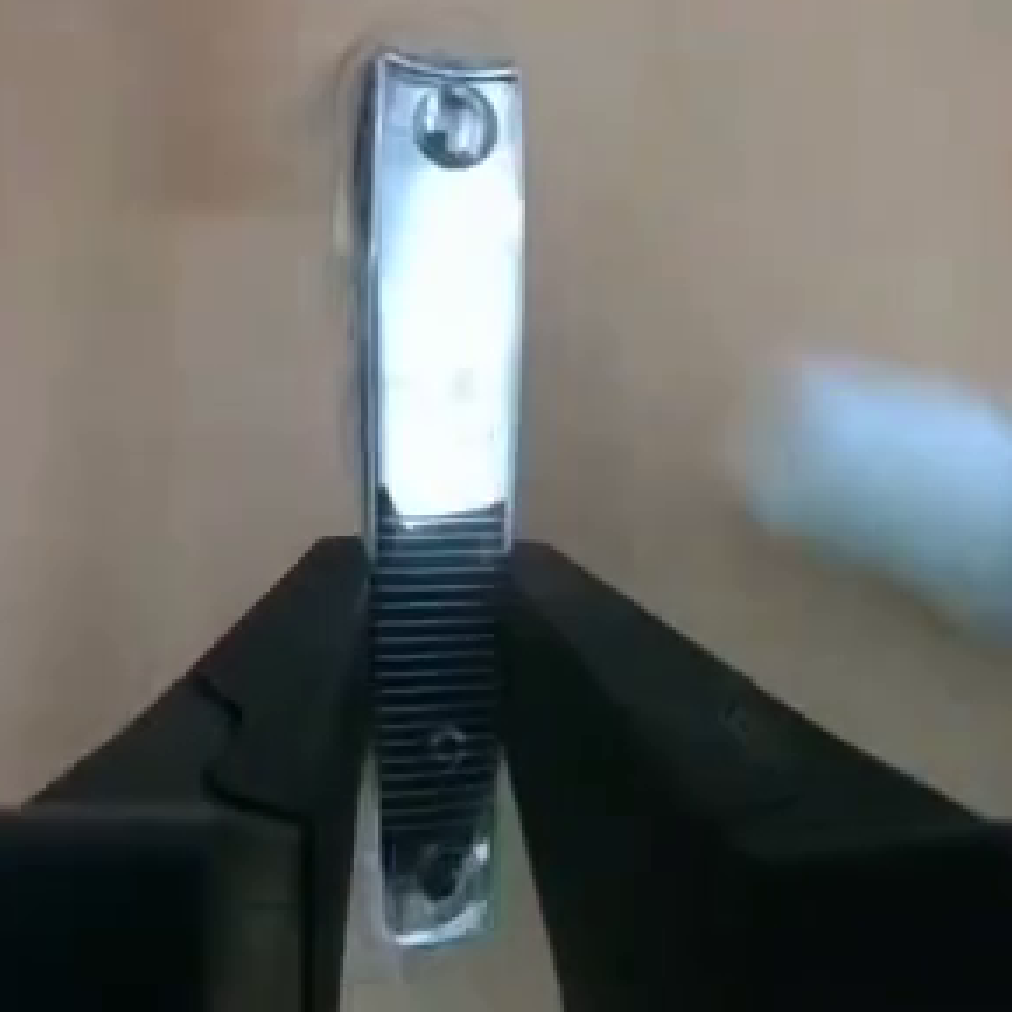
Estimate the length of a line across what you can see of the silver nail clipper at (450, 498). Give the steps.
Physical span ≈ 1.4 cm
Endpoints: (365, 498), (513, 498)
Span in pixels = 513 − 365 = 148 px
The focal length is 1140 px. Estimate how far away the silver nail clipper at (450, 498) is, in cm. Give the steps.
Depth = focal length × physical span / span in pixels = 1140 × 1.4 / 148 = 10.8 cm
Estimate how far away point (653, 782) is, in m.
0.066
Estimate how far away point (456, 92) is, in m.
0.108
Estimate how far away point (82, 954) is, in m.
0.034
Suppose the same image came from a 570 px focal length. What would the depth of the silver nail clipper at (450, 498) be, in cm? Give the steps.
Depth = focal length × physical span / span in pixels = 570 × 1.4 / 148 = 5.4 cm
